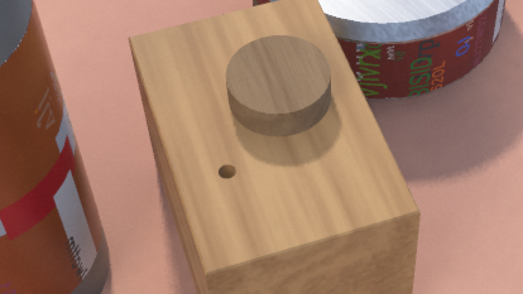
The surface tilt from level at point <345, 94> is 0 deg.
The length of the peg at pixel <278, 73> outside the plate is 9 mm.
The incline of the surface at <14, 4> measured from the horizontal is 90 deg.
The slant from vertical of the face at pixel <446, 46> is 0 deg.
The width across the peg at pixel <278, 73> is 27 mm.
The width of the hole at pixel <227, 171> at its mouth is 4 mm.
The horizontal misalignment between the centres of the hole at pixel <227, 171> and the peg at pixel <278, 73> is 27 mm.
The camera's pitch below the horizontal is 52 deg.
